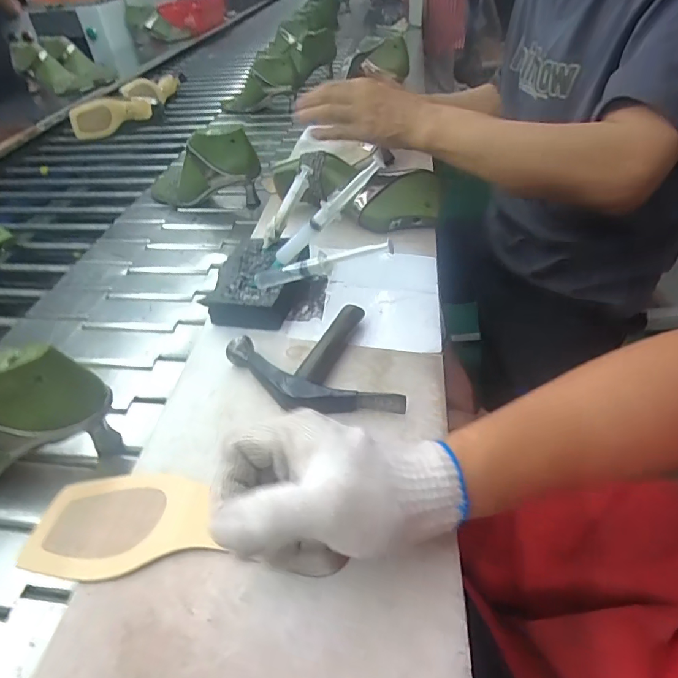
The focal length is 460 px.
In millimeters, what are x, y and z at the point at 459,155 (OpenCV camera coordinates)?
(143, -218, 545)

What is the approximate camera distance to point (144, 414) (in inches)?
18.87

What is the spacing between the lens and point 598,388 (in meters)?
0.307

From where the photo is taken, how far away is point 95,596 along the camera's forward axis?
0.298m

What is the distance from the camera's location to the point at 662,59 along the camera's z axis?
48.1cm

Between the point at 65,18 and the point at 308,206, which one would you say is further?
the point at 65,18

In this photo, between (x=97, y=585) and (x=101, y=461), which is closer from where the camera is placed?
(x=97, y=585)

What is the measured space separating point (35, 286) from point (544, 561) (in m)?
0.742

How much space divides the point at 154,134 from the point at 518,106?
0.905m

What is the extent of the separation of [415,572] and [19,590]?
1.010 feet

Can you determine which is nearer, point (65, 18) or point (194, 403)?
point (194, 403)

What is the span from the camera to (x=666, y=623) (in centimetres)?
30.9

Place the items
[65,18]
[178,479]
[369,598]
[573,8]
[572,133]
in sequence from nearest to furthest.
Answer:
[369,598], [178,479], [572,133], [573,8], [65,18]

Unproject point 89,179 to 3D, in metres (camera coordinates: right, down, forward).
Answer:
(-0.534, -0.340, 0.980)

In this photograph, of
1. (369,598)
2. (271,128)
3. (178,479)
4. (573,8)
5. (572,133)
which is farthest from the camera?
(271,128)

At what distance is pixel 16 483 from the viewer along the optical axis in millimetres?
436

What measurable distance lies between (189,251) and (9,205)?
46.3 centimetres

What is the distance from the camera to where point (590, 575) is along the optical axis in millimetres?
385

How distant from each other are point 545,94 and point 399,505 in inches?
26.20

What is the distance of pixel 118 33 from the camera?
6.161 ft

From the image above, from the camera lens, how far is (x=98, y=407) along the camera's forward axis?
401mm

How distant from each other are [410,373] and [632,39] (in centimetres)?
45.4

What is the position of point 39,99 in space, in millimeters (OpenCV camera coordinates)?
(-927, -743, 1420)
